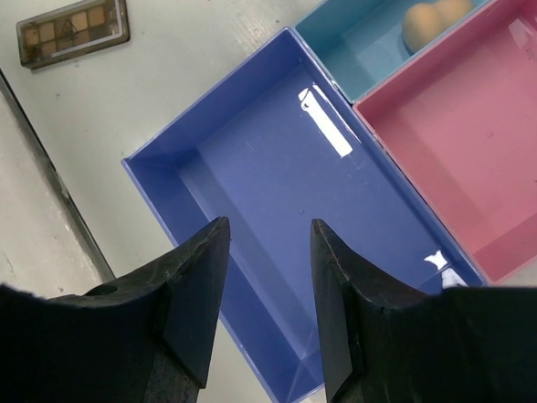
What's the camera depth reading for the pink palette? 0.293m
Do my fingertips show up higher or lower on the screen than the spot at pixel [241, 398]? higher
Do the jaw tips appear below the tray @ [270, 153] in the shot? yes
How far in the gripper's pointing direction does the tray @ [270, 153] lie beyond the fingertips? 0.150m
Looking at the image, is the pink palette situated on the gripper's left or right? right
